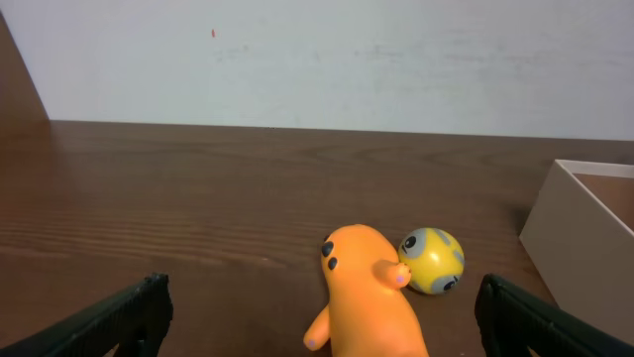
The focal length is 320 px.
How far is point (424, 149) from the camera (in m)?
0.553
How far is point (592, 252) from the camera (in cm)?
25.3
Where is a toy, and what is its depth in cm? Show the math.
Position in the image: (430, 249)
Endpoints: (420, 229), (445, 290)
Apparent size = √((445 − 420)² + (290 − 229)²) = 66 px
Physical size ≈ 5.7 cm
Depth = focal length × physical size / apparent size = 320 × 5.7 / 66 = 27.6 cm
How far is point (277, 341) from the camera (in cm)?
25.4
